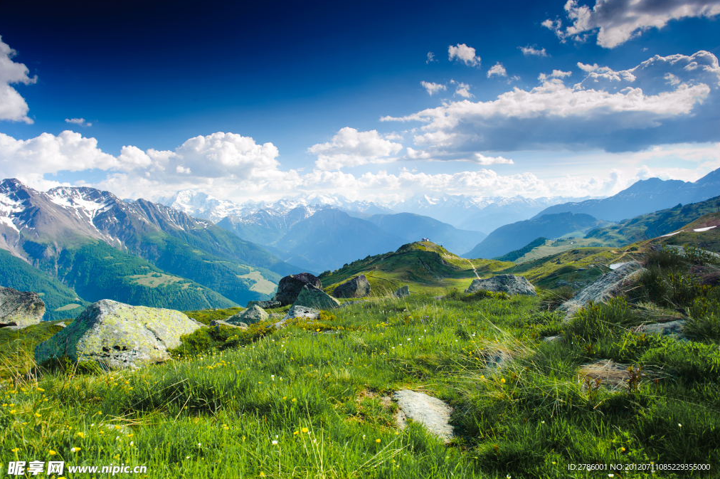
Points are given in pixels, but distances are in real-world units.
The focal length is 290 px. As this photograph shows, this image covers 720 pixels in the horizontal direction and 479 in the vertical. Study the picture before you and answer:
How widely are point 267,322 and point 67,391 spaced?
476 inches

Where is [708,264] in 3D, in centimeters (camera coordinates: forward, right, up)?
(781, 943, -72)

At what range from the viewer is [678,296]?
6.83 meters

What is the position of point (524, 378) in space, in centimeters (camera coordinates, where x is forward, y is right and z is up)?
(454, 258, -220)

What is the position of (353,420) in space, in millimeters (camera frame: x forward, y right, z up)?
(4160, -84, -2615)

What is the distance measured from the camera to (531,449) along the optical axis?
3319 mm

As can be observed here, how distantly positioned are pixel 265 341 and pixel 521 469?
21.9 ft

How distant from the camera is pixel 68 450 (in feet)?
9.38

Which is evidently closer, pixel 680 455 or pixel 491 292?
pixel 680 455

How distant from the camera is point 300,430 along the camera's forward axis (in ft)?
11.6

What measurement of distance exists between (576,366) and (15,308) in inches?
2296

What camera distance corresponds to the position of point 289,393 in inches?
171

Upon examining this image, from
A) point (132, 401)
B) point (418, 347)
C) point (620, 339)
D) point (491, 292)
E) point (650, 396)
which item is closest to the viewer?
point (650, 396)

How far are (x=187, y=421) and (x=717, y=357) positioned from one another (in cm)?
698

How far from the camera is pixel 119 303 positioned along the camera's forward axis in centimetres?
1096

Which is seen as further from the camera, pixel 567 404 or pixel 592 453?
pixel 567 404

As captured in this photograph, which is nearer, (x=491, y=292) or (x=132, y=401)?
(x=132, y=401)

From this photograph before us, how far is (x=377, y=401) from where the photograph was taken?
476 cm

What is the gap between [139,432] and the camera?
139 inches

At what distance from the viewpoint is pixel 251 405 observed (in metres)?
4.23

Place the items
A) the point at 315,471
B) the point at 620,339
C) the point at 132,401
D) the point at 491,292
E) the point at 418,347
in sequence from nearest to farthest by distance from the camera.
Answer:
the point at 315,471, the point at 132,401, the point at 620,339, the point at 418,347, the point at 491,292

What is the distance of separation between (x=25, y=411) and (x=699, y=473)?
23.9 ft

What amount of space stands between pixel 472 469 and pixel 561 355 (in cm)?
308
